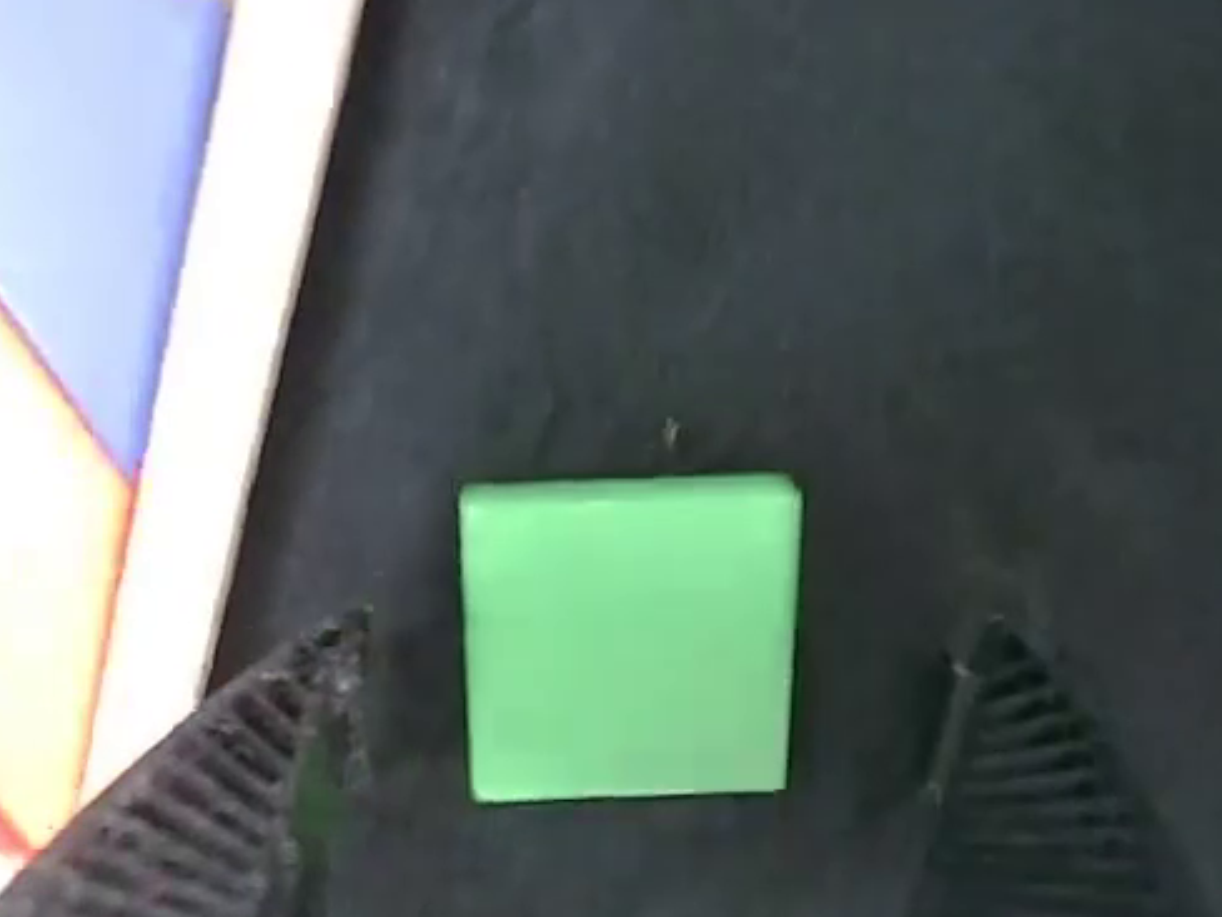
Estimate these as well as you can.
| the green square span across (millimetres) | 36 |
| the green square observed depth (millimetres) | 125 |
